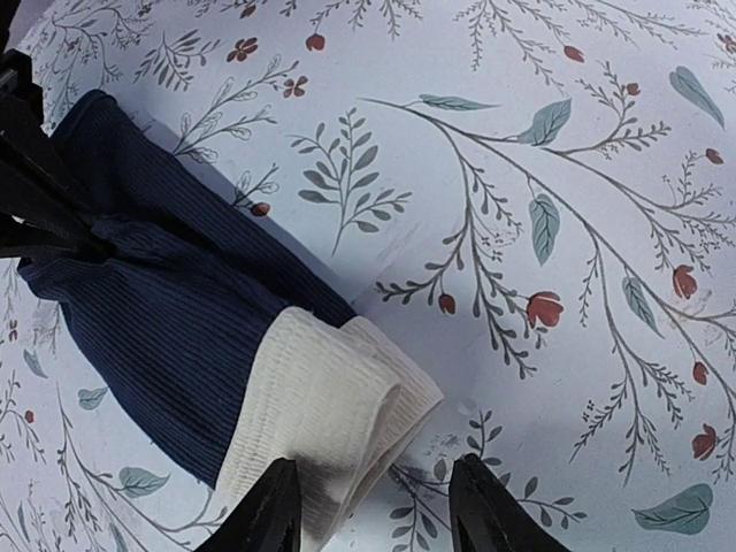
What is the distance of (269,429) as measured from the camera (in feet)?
0.31

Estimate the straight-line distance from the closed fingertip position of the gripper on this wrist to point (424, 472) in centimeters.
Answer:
2.4

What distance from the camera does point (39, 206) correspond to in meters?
0.11

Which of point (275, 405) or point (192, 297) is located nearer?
point (275, 405)

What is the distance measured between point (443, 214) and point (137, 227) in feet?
0.38

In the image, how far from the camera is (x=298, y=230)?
5.30 inches

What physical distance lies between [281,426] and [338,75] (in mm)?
131

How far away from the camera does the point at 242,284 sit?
0.12 m

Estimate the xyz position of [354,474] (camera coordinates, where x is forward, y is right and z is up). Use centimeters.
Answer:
(8.8, -0.4, -5.0)

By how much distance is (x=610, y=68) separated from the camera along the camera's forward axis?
0.400ft

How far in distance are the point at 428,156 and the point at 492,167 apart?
0.073 ft

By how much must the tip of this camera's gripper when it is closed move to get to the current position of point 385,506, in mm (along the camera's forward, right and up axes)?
(16, 4, -21)

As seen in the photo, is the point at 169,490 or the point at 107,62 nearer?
the point at 169,490

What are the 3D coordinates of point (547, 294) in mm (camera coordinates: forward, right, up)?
(112, 55, -7)

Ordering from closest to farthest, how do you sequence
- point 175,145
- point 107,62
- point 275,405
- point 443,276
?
point 275,405 < point 443,276 < point 175,145 < point 107,62

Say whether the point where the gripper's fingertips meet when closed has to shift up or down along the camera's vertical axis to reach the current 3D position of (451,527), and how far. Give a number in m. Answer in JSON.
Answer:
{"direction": "down", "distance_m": 0.020}

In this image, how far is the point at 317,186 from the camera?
13.6cm

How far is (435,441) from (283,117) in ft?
0.43

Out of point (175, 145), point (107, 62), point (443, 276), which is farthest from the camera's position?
point (107, 62)

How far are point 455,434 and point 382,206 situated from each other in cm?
7.7

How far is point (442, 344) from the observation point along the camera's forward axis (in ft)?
0.38

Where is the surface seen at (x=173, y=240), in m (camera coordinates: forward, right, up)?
(0.134, -0.074, 0.012)

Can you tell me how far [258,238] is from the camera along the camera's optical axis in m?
0.13

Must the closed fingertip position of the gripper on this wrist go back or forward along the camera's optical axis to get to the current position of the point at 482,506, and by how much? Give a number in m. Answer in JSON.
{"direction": "back", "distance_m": 0.024}

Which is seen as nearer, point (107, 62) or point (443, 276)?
point (443, 276)

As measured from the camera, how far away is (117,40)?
7.85 inches

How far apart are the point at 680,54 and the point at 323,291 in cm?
18.3
